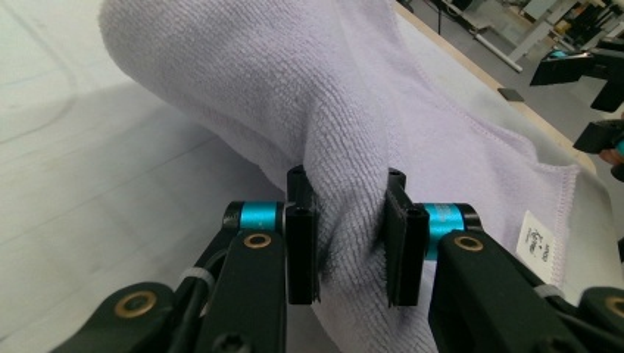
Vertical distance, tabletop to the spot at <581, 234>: 0 cm
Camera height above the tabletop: 11 cm
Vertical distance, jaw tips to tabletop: 3 cm
